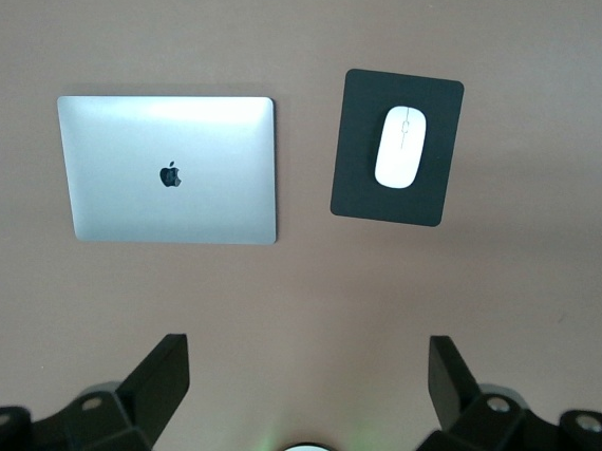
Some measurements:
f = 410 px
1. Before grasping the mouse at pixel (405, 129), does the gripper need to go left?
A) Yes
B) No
B) No
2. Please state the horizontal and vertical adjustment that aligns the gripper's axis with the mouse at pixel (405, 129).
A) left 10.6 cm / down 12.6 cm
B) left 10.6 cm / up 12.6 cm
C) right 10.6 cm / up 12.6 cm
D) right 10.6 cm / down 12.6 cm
C) right 10.6 cm / up 12.6 cm
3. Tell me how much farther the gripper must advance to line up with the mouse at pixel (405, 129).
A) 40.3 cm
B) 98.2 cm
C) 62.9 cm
A) 40.3 cm
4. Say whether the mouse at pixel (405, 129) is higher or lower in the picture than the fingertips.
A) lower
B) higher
B) higher
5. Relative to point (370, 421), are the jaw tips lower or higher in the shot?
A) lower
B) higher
B) higher
